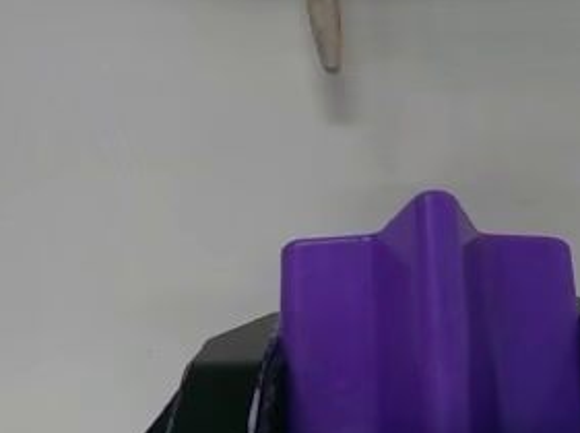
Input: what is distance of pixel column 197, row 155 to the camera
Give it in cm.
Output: 12.2 centimetres
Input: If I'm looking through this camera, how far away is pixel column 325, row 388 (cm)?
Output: 8.2 centimetres
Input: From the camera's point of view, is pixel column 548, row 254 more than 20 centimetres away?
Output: no
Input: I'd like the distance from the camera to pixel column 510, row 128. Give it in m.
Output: 0.121 metres
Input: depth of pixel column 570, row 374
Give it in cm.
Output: 8.0 centimetres
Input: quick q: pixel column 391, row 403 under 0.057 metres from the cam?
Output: no
